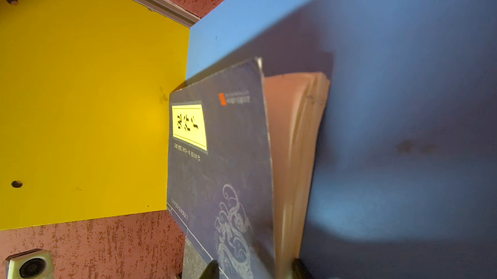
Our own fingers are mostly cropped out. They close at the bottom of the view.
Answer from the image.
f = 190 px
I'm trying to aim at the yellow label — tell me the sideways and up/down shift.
Left by 5.3 centimeters and up by 4.3 centimeters.
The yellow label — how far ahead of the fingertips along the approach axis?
10.2 centimeters.
